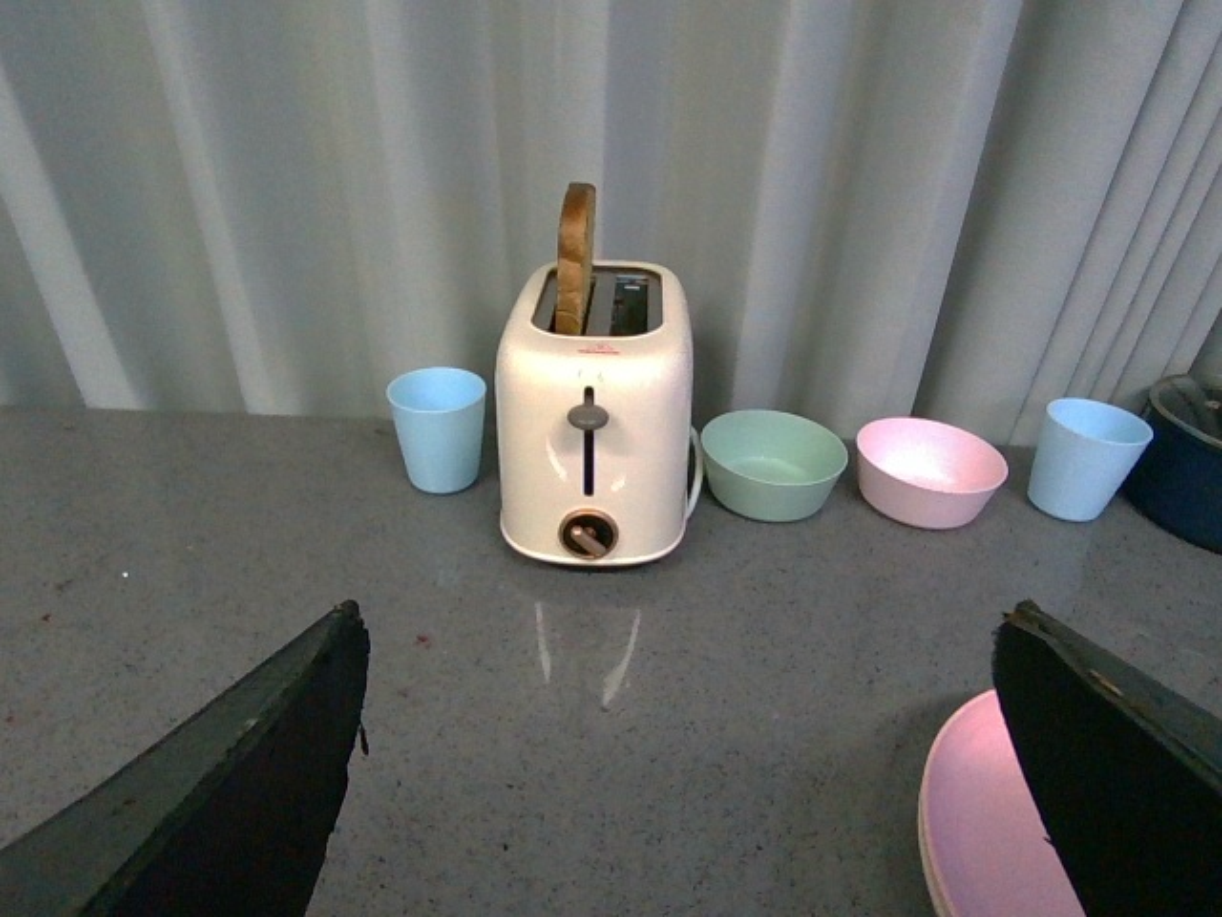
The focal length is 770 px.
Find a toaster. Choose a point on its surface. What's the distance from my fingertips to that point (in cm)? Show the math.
Where the fingertips would meet: pixel (677, 630), depth ≈ 10.2 cm
Toaster: pixel (596, 438), depth ≈ 46.9 cm
Forward = object depth - fingertip depth = 46.9 - 10.2 = 36.7 cm
Right of the fingertips ≈ -1.7 cm
Down from the fingertips ≈ -4.0 cm
Distance = √(forward² + right² + down²) = √(36.7² + (-1.7)² + (-4.0)²) = 37.0 cm
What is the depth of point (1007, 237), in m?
0.62
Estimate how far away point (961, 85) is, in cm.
53.4
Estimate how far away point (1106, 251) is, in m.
0.61
